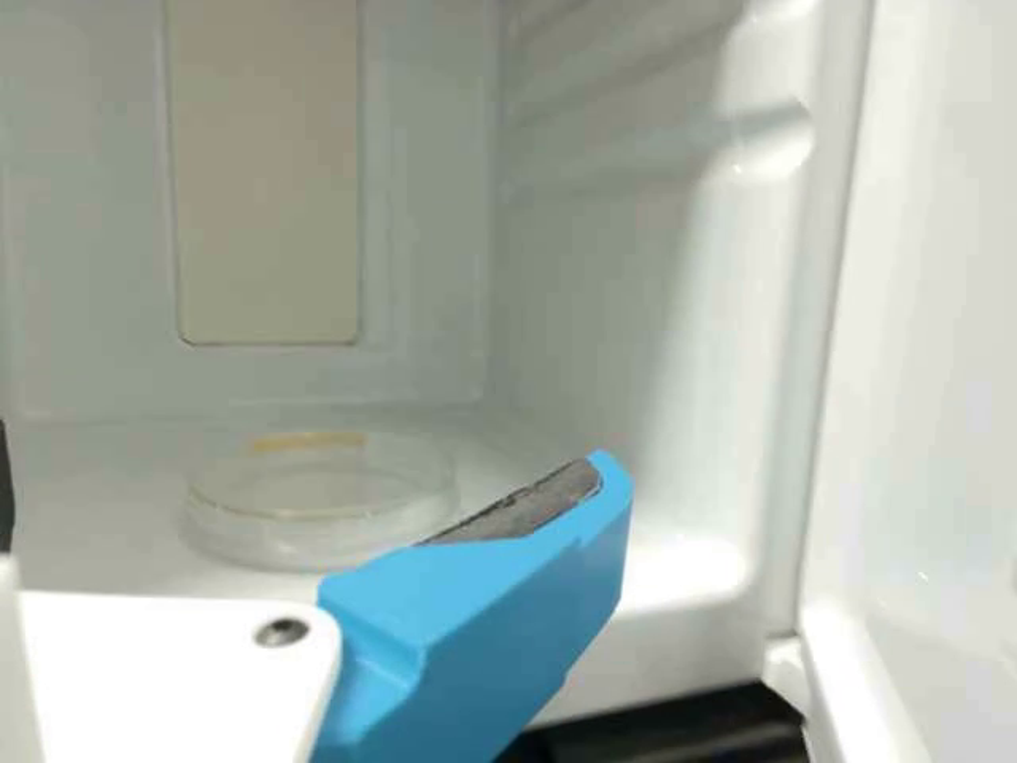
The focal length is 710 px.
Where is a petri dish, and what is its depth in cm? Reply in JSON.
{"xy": [358, 515], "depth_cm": 22.4}
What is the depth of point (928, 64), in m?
0.186
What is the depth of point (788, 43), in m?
0.205
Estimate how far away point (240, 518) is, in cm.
22.3
